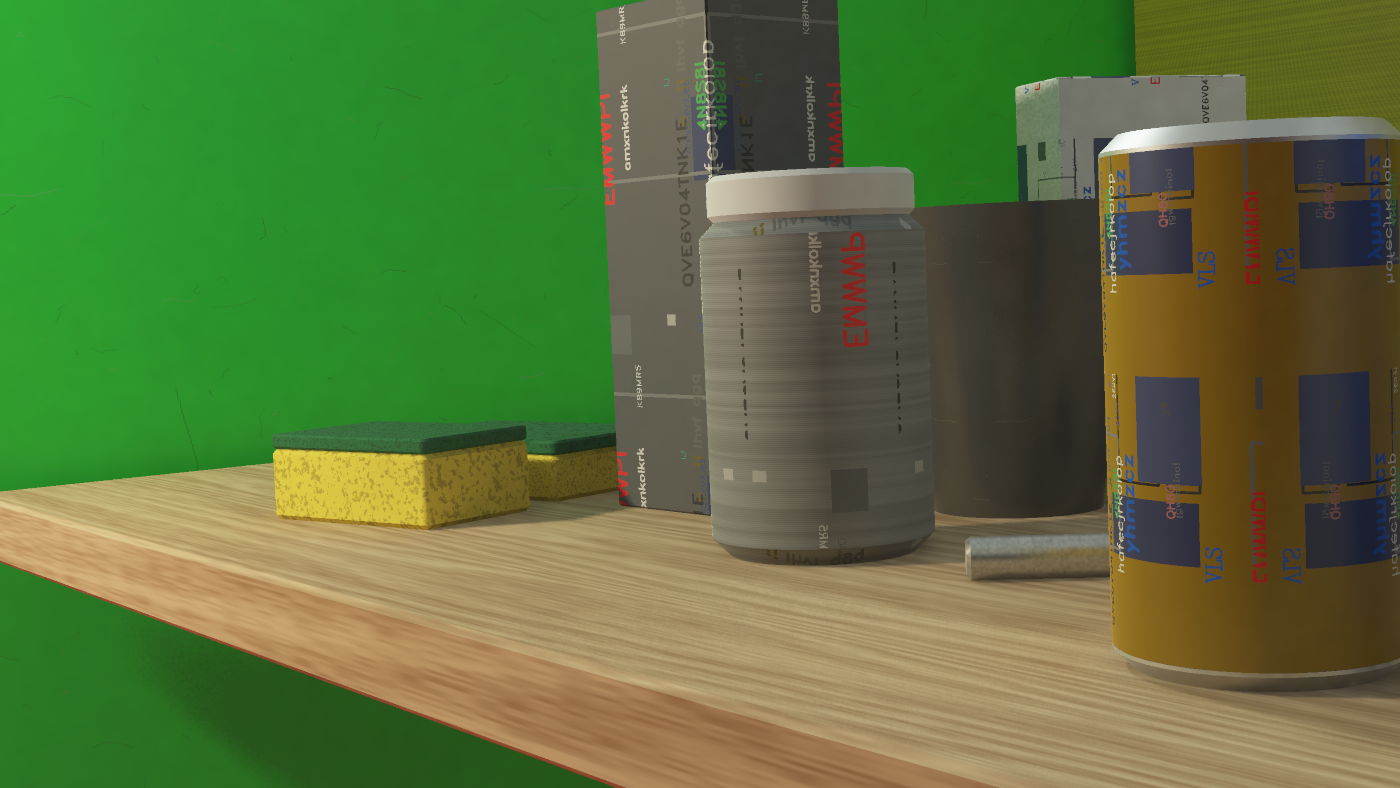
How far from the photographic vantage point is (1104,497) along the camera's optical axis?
0.69m

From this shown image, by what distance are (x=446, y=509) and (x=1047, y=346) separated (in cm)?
23.7

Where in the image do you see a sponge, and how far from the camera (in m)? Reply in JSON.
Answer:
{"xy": [401, 473], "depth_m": 0.706}

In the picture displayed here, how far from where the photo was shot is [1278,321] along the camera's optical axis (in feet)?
1.26

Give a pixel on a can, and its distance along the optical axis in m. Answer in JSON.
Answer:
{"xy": [1253, 401], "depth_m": 0.385}

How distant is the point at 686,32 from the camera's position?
694 mm

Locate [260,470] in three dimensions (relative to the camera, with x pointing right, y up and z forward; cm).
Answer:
(-23.0, -4.0, 95.7)

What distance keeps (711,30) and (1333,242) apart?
0.35m

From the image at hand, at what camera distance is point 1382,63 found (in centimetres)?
124.9

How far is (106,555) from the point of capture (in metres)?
0.74

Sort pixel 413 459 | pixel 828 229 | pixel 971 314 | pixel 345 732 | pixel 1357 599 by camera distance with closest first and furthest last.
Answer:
pixel 1357 599 < pixel 828 229 < pixel 971 314 < pixel 413 459 < pixel 345 732

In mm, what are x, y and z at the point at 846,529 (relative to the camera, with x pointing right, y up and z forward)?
(46, -43, 575)

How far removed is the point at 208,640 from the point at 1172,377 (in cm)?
72.2

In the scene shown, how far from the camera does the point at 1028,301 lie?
2.131 feet

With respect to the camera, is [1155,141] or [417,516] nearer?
[1155,141]

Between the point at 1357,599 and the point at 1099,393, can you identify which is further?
the point at 1099,393

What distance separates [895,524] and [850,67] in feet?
2.40

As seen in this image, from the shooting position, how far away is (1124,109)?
79.1 cm

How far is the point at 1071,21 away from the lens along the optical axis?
1.39 m
